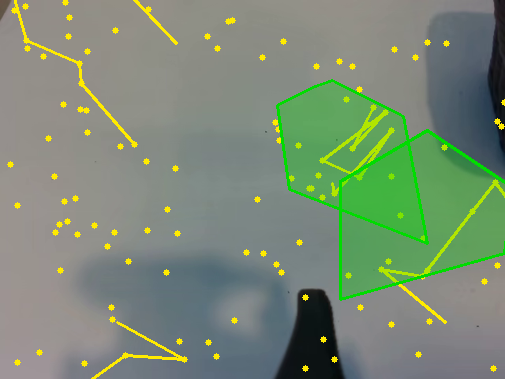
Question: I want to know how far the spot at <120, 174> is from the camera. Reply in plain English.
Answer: The camera is 285 mm from the spot at <120, 174>.

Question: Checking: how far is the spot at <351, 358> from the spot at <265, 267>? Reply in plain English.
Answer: Around 69 mm.

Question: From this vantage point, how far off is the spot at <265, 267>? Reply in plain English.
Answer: It's about 252 mm away.

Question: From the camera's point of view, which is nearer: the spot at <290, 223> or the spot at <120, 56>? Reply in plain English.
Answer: The spot at <290, 223> is closer to the camera.

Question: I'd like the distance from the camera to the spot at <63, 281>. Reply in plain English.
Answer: 249 mm.

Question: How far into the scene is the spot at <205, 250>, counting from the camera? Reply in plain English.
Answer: 258 mm.

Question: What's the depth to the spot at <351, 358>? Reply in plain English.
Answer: The spot at <351, 358> sits about 228 mm away.

